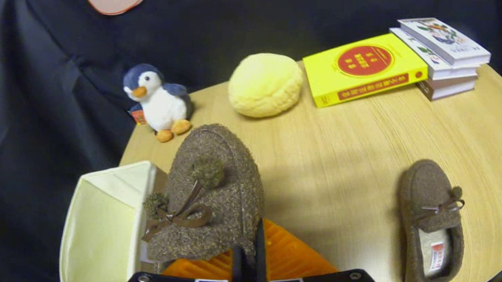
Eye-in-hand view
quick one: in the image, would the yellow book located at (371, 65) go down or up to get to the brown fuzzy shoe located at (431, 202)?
down
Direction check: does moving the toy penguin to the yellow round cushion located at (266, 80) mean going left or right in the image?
right
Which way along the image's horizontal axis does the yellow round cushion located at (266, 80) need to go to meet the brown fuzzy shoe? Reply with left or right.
right
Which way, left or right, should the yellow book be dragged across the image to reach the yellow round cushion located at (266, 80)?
left
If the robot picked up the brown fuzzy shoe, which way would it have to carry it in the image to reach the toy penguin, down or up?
up
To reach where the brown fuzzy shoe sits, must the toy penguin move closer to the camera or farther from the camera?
closer
